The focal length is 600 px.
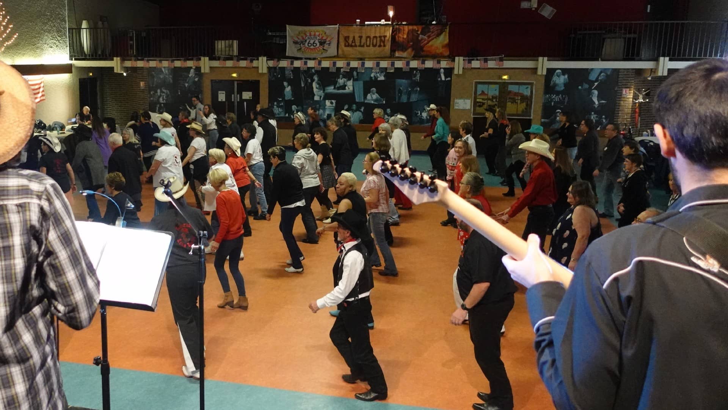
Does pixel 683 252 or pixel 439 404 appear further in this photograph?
pixel 439 404

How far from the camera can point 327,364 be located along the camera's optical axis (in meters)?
5.28

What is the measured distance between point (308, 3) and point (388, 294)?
1802cm

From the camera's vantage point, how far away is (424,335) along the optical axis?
5.89 meters

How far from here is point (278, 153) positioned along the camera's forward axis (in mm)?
8352

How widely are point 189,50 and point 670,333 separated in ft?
71.5

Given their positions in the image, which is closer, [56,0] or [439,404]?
[439,404]

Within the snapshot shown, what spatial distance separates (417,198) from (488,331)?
263 centimetres

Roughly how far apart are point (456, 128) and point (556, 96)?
3139mm

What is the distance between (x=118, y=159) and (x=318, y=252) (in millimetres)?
3110

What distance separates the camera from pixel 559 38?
1959 cm

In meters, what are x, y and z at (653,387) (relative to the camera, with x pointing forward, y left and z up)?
(1.21, -0.58, -0.37)

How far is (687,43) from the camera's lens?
17.4 metres

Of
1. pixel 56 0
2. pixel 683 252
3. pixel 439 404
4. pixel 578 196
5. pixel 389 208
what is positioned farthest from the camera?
pixel 56 0

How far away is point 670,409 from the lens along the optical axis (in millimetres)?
1201

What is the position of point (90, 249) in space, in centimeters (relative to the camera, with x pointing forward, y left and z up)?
(336, 153, -25)

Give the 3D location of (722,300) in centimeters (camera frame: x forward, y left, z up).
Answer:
(117, -70, -19)

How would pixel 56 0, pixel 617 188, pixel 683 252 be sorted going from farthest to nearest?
1. pixel 56 0
2. pixel 617 188
3. pixel 683 252

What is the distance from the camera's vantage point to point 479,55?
61.6 ft

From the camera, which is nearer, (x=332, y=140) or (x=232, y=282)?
(x=232, y=282)

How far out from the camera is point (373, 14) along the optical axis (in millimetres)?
21531

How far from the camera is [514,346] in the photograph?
18.7 feet

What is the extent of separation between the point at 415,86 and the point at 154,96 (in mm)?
9193
